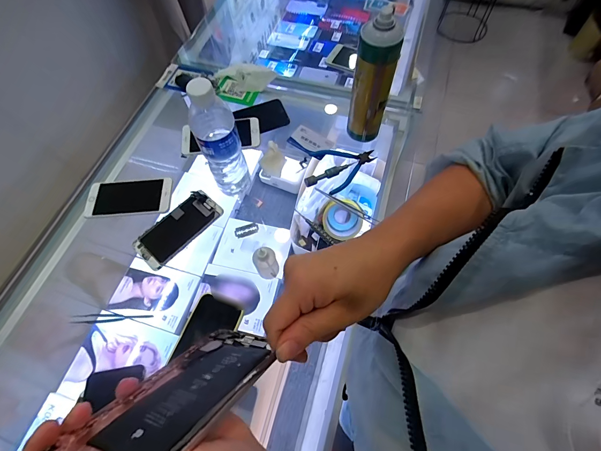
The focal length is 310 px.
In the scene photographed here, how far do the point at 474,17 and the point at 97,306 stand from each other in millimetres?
2575

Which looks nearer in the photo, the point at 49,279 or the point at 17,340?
the point at 17,340

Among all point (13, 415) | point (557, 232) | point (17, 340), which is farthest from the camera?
point (17, 340)

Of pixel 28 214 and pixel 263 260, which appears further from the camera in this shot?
pixel 28 214

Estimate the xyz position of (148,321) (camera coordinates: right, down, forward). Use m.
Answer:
(-0.339, 0.213, 0.686)

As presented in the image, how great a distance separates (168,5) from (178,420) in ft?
6.533

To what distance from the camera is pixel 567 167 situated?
0.710ft

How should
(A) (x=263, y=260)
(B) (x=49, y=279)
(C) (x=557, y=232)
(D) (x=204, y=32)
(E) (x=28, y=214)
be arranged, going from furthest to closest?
(D) (x=204, y=32) > (E) (x=28, y=214) > (B) (x=49, y=279) > (A) (x=263, y=260) > (C) (x=557, y=232)

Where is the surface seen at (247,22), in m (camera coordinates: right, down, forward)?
(-0.406, -1.560, 2.368)

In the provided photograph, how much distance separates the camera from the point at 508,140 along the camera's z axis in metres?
0.282

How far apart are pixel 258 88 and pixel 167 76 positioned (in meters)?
0.216

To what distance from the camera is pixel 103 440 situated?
0.168m

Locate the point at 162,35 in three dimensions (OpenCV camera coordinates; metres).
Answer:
(-0.757, -1.041, 1.683)

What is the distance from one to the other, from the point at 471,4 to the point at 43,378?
2.930 m

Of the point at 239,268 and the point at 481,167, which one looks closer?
the point at 481,167

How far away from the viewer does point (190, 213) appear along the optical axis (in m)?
0.554

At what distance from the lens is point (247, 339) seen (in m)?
0.280

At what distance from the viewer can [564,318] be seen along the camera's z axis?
0.177 meters

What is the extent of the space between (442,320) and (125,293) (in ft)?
2.352

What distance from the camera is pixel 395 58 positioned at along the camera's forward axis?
44.7cm

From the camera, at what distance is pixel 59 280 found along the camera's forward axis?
73.3cm

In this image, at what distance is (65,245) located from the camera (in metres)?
0.782

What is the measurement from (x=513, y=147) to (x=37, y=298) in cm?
93.5
